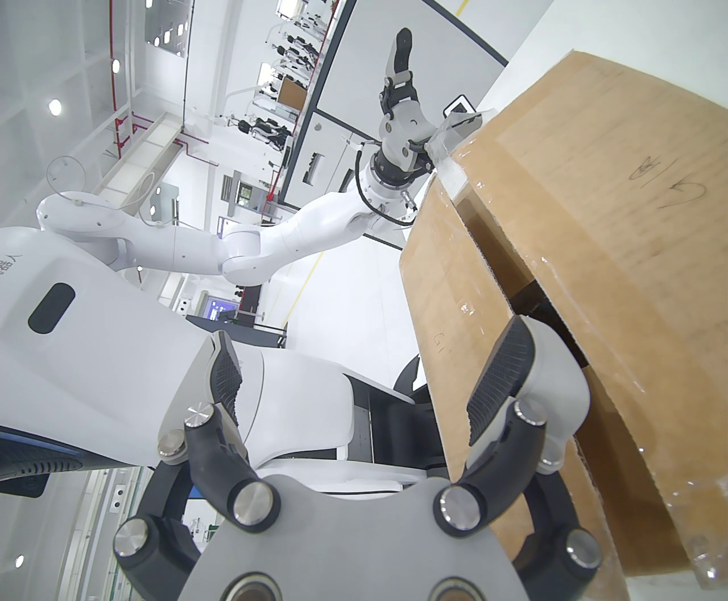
which nearer the surface at (534, 61) or the surface at (450, 419):
surface at (450, 419)
the surface at (130, 237) depth from viewpoint (meters):
0.459
estimated depth of the surface at (204, 81) (meters):
4.466
real distance the surface at (462, 428) to the surface at (204, 81) (meters):
6.462
